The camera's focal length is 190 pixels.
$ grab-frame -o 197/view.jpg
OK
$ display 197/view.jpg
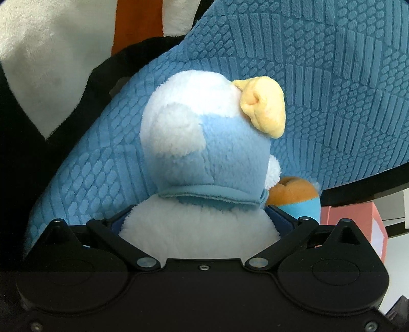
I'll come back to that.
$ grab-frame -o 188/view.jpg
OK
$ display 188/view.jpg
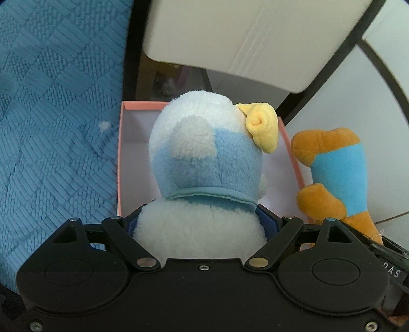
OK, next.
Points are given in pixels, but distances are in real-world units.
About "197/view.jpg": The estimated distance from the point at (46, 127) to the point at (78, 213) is 81 mm.
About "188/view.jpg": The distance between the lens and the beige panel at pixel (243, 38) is 245 mm.
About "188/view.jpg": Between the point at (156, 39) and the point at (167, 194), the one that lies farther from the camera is the point at (156, 39).
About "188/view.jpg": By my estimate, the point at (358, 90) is 274 mm from the camera.
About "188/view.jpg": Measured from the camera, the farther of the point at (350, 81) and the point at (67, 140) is the point at (67, 140).
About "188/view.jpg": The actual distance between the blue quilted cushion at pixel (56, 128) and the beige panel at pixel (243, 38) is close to 404 mm.
